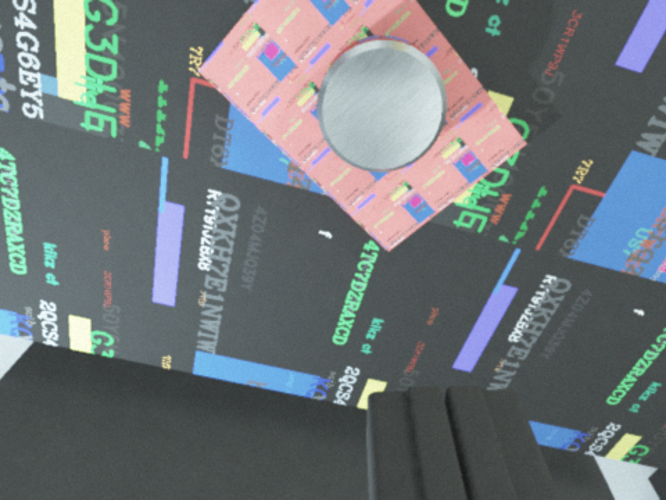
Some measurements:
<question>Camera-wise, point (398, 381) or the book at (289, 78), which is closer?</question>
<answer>The book at (289, 78)</answer>
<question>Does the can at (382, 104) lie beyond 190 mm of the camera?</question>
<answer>Yes</answer>
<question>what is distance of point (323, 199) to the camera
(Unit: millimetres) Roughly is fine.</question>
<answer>Approx. 390 mm</answer>
